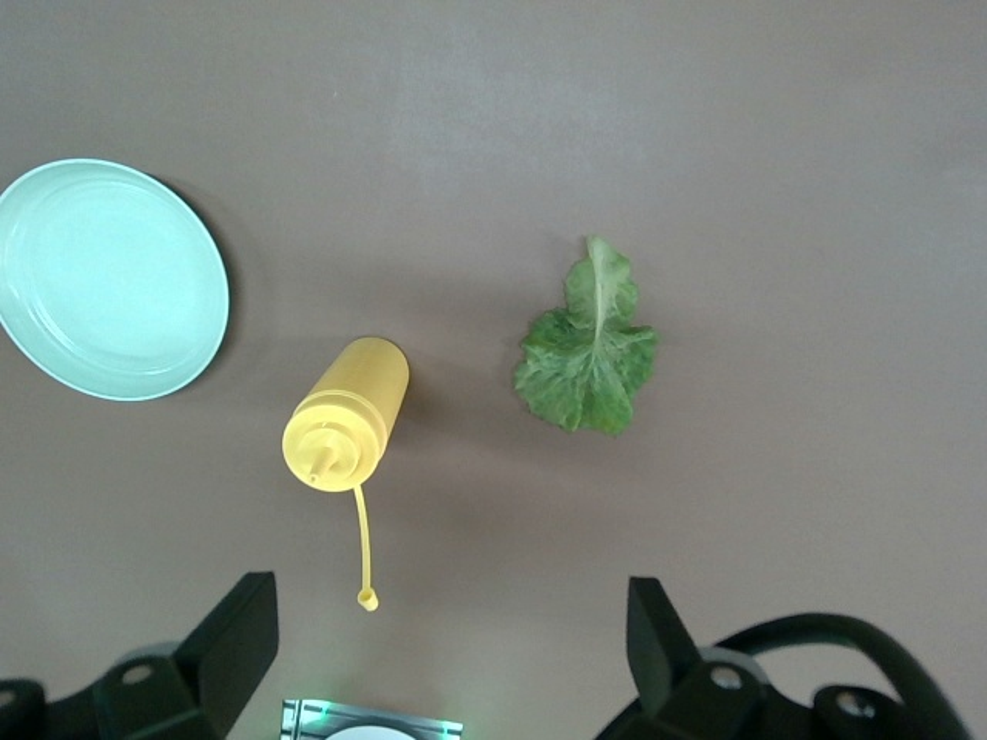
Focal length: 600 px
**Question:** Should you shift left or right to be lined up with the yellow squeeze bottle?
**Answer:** Left

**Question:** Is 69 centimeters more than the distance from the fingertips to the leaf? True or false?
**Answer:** True

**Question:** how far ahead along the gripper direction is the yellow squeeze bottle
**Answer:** Approx. 20.3 centimeters

